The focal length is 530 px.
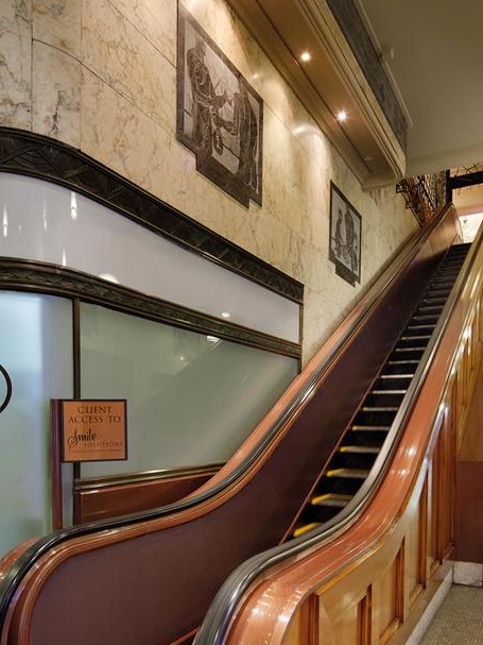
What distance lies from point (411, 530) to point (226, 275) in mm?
2095

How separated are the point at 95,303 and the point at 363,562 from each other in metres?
1.70

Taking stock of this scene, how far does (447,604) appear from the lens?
3.14 meters

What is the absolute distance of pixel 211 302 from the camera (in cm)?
362

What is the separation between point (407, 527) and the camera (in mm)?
2313

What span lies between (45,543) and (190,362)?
5.52ft

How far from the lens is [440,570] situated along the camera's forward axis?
123 inches

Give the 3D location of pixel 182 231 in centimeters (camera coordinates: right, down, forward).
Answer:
(-37, -57, 332)

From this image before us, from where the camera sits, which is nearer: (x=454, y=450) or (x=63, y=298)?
(x=63, y=298)

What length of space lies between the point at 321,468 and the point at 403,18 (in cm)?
422

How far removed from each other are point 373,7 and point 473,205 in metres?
10.7

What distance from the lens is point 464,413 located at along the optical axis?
4.10 meters

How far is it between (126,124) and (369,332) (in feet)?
9.90

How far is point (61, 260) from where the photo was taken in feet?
8.07

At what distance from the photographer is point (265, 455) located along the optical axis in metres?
3.14

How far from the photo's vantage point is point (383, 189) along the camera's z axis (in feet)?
25.0

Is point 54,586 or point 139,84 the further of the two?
point 139,84

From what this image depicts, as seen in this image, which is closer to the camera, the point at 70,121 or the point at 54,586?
the point at 54,586

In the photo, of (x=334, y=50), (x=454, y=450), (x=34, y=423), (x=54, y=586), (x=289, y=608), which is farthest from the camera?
(x=334, y=50)

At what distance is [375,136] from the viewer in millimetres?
5485

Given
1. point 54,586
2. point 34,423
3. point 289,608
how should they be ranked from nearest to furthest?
point 289,608, point 54,586, point 34,423

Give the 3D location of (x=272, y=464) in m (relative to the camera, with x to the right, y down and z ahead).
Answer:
(0.19, 0.88, 3.21)

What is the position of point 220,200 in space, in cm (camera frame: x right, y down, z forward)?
(-15, -87, 379)
